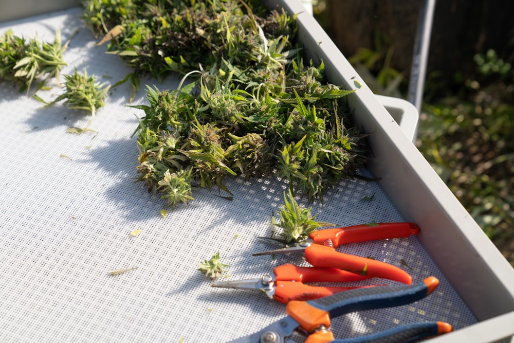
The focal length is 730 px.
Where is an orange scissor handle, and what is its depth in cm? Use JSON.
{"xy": [354, 264], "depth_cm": 71.6}
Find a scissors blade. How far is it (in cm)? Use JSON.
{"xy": [248, 284], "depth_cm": 71.7}
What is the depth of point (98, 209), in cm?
79.6
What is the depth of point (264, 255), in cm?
75.6
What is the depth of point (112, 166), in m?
0.838
